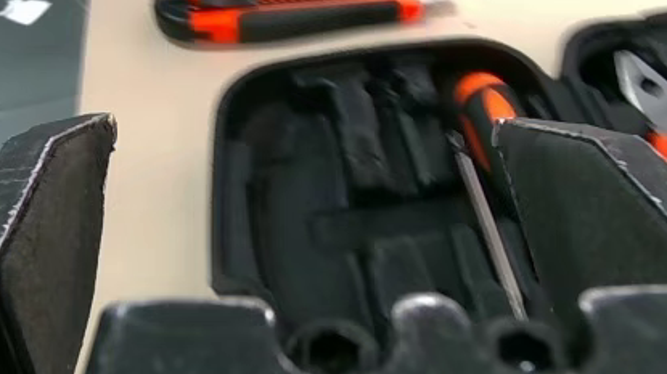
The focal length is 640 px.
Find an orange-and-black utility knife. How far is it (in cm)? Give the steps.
Pixel: (241, 12)
Edge pixels: (156, 17), (448, 2)
Apparent size = sqrt((448 - 156)^2 + (17 - 2)^2) = 292 px
True size ≈ 15.1 cm
Depth = focal length * true size / apparent size = 640 * 15.1 / 292 = 33.1 cm
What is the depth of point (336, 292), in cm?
22.5
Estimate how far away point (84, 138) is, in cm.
8.8
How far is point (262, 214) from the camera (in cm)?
24.7
